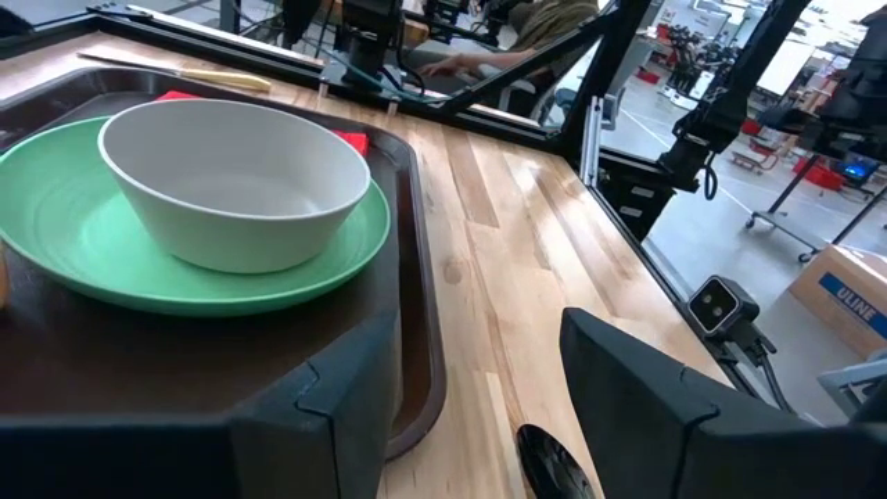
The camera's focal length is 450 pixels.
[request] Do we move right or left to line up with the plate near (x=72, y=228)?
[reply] Left
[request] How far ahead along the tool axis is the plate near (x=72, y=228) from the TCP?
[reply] 7.4 inches
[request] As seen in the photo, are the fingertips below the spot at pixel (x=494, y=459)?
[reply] No
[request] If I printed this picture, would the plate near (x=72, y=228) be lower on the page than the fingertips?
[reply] No
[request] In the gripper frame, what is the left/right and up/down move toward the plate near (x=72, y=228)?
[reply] 10.3 inches left, 1.2 inches down
